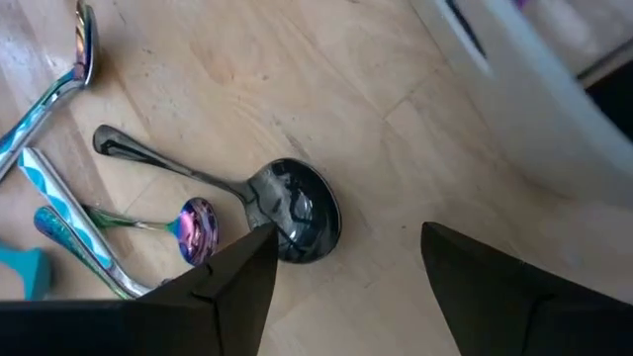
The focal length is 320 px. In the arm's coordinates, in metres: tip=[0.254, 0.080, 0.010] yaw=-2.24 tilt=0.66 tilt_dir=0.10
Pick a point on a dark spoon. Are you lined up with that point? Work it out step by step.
Dark spoon: pixel (292, 214)
Spot straight below the gripper: (364, 231)
Error right in the picture ≈ -0.023 m
Error up in the picture ≈ 0.007 m
Picture right, in the arm's axes = (cos(yaw), sin(yaw)) = (cos(-2.24), sin(-2.24)) = (-0.620, -0.784)
Picture up, in the arm's axes = (-sin(yaw), cos(yaw)) = (0.784, -0.620)
Move = error right × picture right + error up × picture up = -0.023 × (-0.620, -0.784) + 0.007 × (0.784, -0.620) = (0.020, 0.014) m
New position = tip + move = (0.254, 0.080) + (0.020, 0.014) = (0.274, 0.094) m
Length of the move = √(0.020² + 0.014²) = 0.024 m
Lined up (within 0.02 m)? 0.024 ≥ 0.02, so no
